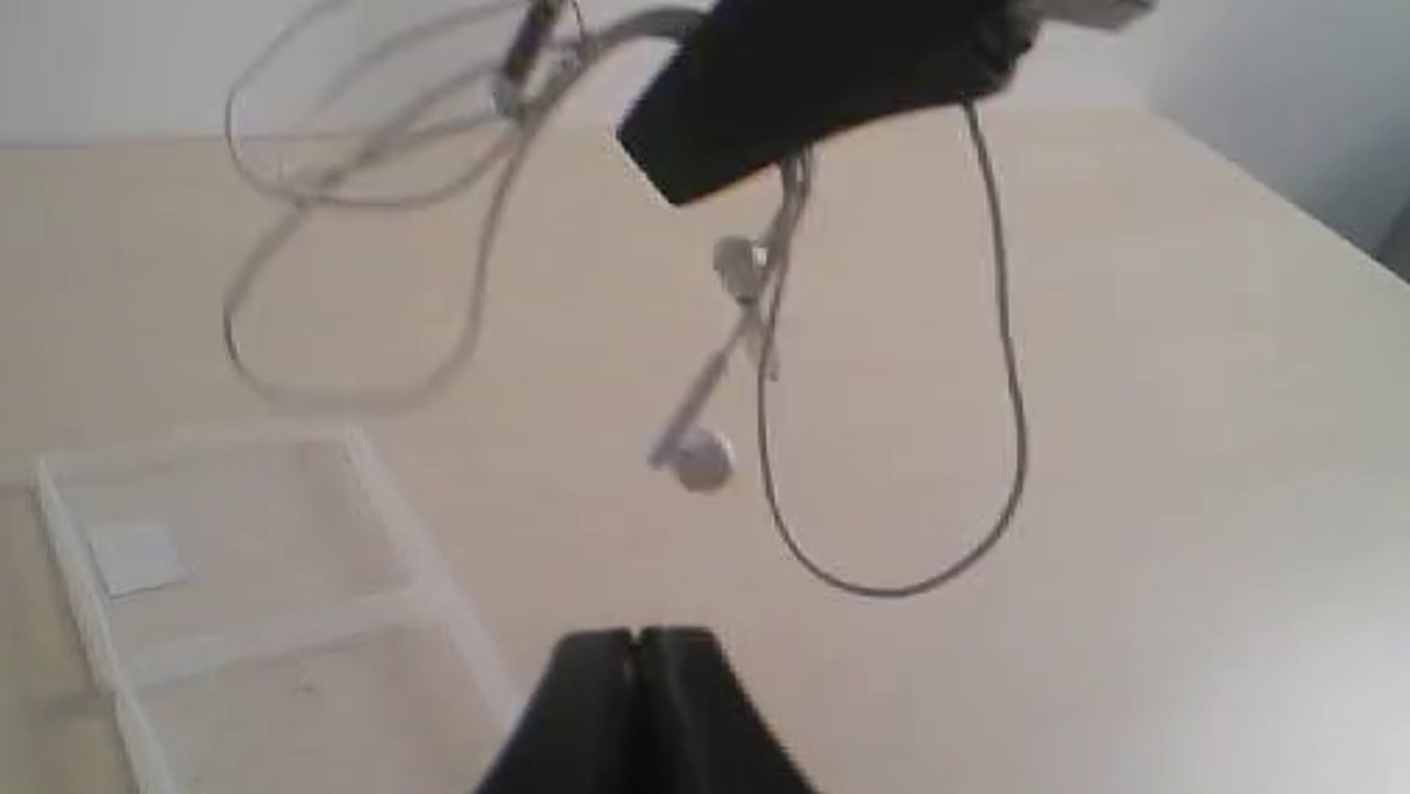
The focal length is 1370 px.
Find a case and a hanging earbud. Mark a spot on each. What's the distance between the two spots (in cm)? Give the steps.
Case: pixel (263, 689), depth ≈ 42.0 cm
Hanging earbud: pixel (700, 458), depth ≈ 56.4 cm
Difference in the image plane ≈ 15.5 cm
Depth difference = 56.4 − 42.0 = 14.4 cm
Distance = √(difference in the image plane² + depth difference²) = √(15.5² + 14.4²) = 21.2 cm
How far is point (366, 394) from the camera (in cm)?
54.3
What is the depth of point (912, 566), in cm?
54.9
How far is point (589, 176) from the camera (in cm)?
73.6
